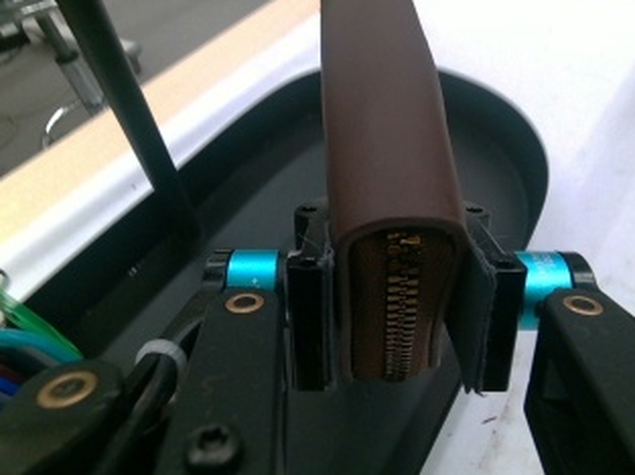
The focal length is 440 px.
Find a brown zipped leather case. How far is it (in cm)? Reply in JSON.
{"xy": [386, 141], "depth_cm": 9.0}
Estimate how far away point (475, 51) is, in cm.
31.0
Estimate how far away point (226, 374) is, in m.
0.06
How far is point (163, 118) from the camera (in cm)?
28.7
